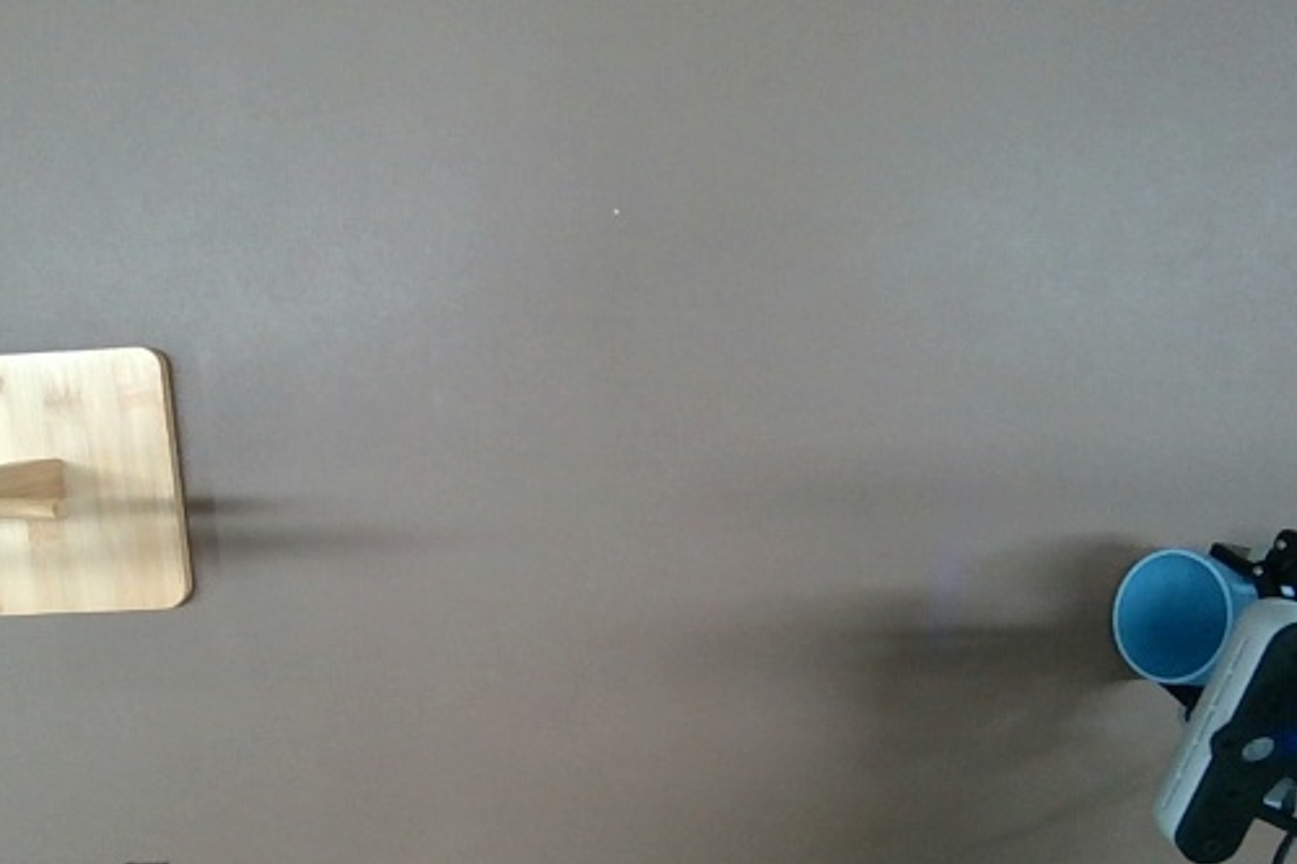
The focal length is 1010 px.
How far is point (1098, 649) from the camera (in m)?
0.62
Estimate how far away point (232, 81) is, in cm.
57.6
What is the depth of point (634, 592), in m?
0.62
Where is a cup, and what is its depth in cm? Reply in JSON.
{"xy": [1176, 616], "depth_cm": 56.1}
